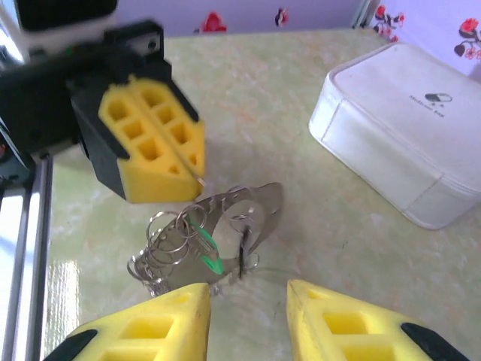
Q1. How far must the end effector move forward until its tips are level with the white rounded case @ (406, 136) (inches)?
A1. Close to 11.2 in.

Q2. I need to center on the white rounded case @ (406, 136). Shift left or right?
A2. Should be right.

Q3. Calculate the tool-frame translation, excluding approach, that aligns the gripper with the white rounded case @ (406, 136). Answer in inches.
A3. It's 8.0 in right and 1.2 in down.

